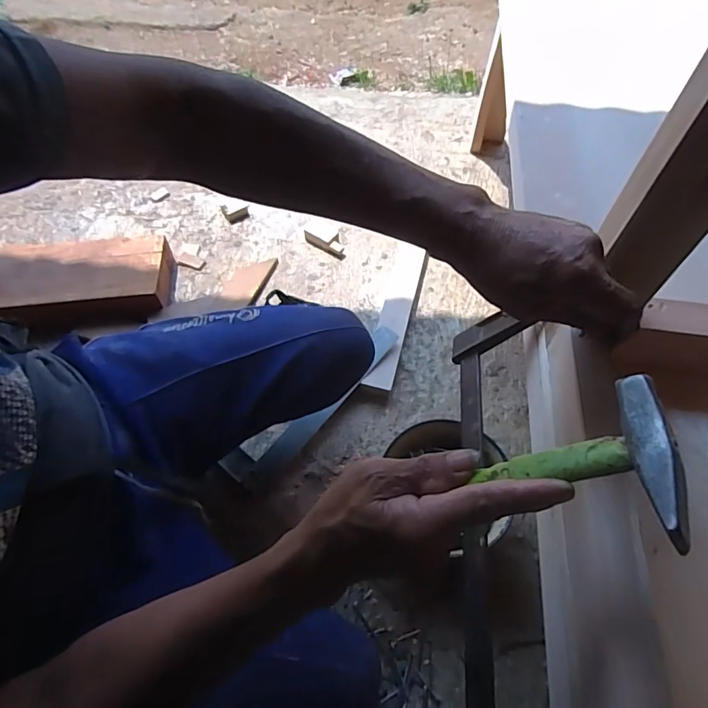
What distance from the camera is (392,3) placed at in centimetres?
197.9

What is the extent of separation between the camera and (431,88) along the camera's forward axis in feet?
5.049

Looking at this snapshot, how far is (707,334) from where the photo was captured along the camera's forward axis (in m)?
0.391

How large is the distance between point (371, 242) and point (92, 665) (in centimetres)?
84.1

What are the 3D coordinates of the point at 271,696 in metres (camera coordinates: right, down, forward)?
(-0.076, 0.315, 0.452)

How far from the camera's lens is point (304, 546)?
0.304 meters

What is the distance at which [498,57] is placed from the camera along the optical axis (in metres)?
0.994

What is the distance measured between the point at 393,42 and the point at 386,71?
0.189 meters

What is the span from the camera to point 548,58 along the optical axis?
97.5 centimetres

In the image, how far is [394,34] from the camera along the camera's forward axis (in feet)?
5.702

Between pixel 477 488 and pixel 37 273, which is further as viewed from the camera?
pixel 37 273

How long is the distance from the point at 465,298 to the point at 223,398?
22.28 inches

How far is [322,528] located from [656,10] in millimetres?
1143

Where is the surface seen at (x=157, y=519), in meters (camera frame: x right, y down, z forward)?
(-0.192, 0.162, 0.477)

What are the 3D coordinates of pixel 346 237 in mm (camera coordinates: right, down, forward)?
(-14, -254, 1017)

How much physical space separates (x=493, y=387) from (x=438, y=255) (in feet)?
1.777

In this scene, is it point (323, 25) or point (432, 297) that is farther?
point (323, 25)

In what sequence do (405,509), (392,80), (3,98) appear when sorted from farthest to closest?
1. (392,80)
2. (405,509)
3. (3,98)

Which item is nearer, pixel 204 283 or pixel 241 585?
pixel 241 585

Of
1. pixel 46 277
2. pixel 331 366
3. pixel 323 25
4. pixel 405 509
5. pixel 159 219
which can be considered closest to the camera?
pixel 405 509

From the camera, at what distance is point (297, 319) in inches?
23.75

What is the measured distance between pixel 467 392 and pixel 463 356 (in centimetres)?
4.6

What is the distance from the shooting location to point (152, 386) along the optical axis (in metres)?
0.511
